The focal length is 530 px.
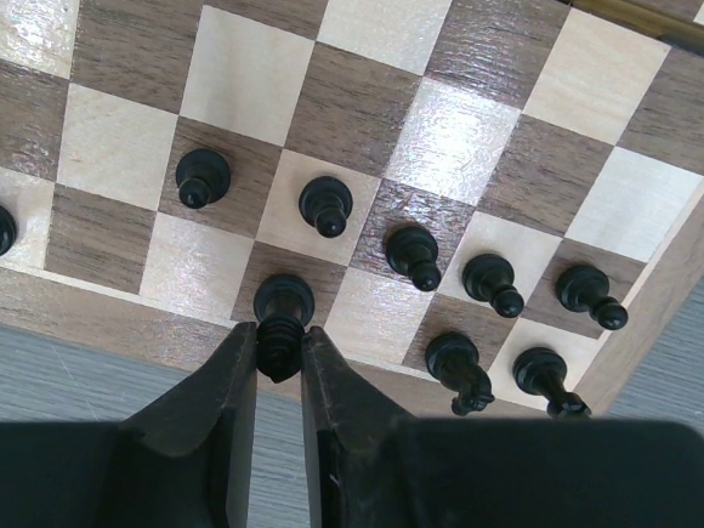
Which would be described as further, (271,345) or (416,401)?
(416,401)

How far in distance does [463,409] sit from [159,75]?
0.429 ft

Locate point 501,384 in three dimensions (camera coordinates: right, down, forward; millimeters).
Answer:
(53, 43, 194)

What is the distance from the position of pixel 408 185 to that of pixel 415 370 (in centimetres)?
6.7

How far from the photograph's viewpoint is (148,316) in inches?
6.55

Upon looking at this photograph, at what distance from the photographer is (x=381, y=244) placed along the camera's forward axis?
0.545 feet

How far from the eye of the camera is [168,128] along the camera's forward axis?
5.64 inches

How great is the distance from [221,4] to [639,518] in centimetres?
13.9

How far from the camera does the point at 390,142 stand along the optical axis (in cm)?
15.3

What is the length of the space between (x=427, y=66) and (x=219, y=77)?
0.06m

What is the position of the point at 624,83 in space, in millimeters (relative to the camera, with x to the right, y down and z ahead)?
(75, -50, 155)

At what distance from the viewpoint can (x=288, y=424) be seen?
8.73 inches

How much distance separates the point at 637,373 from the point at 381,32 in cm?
17.8

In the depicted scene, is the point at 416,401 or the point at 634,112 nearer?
the point at 634,112

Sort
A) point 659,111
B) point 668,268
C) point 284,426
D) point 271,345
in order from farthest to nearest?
point 284,426
point 668,268
point 659,111
point 271,345

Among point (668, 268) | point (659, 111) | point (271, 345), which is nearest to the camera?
point (271, 345)

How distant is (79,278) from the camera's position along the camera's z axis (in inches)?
6.22

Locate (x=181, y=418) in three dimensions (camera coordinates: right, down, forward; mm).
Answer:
(-26, 24, 78)

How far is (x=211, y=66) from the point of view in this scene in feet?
0.45

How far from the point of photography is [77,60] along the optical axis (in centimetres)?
13.3

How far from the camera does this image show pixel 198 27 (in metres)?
0.13

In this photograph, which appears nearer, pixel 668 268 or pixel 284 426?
pixel 668 268

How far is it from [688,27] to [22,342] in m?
0.24
